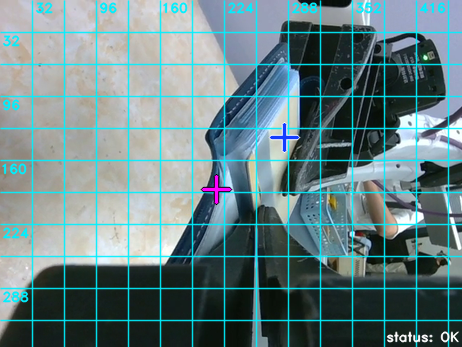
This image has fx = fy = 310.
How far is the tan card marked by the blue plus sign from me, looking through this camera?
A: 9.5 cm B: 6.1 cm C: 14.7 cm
C
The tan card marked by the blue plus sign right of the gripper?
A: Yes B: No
A
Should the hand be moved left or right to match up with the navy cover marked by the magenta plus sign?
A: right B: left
B
